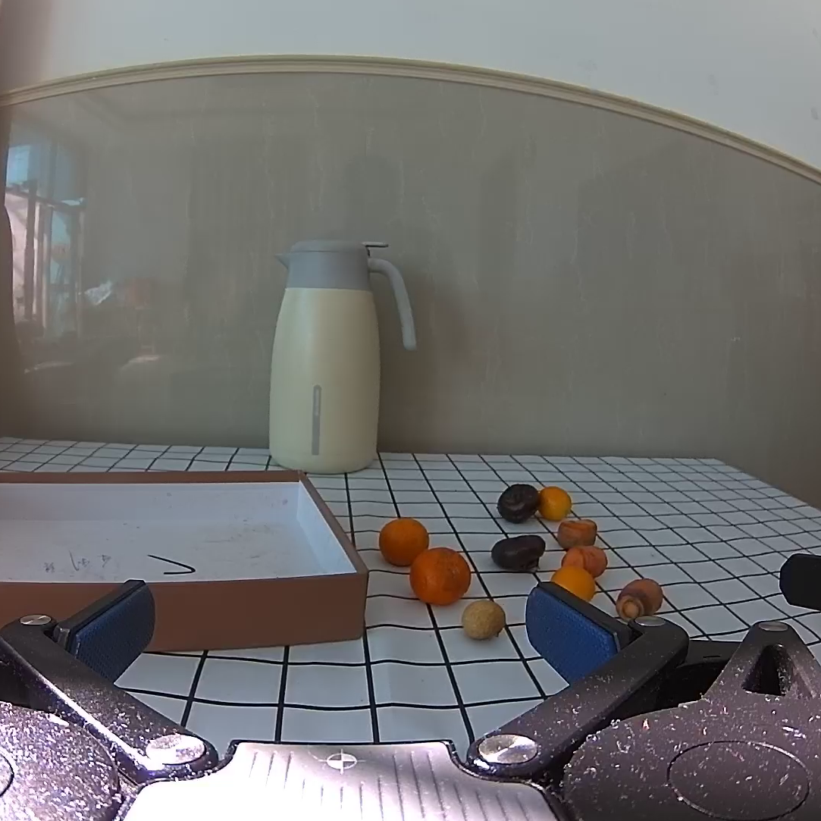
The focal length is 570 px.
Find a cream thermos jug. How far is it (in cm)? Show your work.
Position in the image: (327, 344)
Endpoints: (338, 473), (348, 242)
Size in pixels = sqrt((348 - 338)**2 + (473 - 242)**2) = 231 px
Real size ~ 27.2 cm
Depth = focal length * real size / size in pixels = 570 * 27.2 / 231 = 67.1 cm
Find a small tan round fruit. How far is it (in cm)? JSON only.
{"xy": [484, 618], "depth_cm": 33.2}
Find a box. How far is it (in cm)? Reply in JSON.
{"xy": [243, 560], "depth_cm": 43.5}
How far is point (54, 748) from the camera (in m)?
0.056
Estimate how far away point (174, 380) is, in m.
0.789
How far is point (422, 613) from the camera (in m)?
0.372
